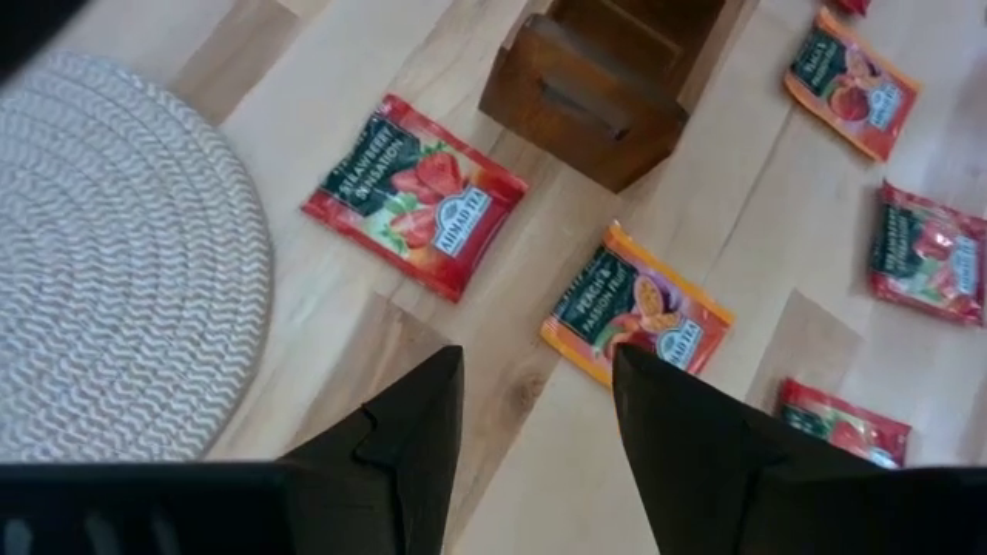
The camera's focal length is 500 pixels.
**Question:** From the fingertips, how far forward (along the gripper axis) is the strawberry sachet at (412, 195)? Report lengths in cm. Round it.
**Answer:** 12 centimeters

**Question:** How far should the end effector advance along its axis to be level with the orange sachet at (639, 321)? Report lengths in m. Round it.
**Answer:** 0.11 meters

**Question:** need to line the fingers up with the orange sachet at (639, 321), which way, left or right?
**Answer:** right

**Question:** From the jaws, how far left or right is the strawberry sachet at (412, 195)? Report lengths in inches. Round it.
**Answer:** 2 inches left

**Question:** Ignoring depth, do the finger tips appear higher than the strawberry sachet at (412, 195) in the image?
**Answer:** no

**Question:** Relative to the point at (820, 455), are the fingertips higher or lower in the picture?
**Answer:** higher

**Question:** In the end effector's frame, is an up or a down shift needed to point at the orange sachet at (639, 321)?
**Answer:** down

